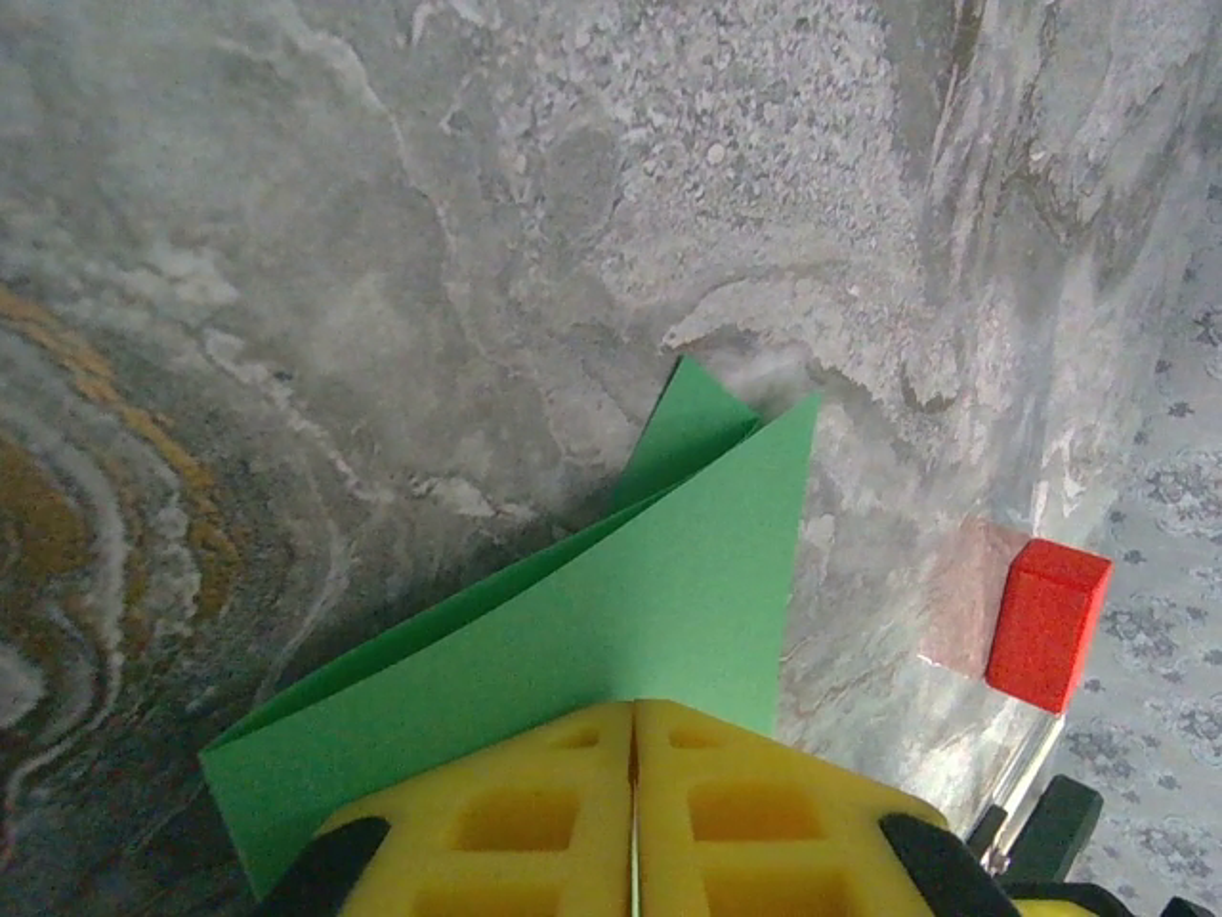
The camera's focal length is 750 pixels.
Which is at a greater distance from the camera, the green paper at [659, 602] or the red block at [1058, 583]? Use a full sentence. As for the green paper at [659, 602] and the red block at [1058, 583], the farther away is the red block.
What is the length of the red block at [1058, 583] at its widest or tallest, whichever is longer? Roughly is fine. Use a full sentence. Lengthwise, the red block at [1058, 583] comes in at around 65 millimetres.
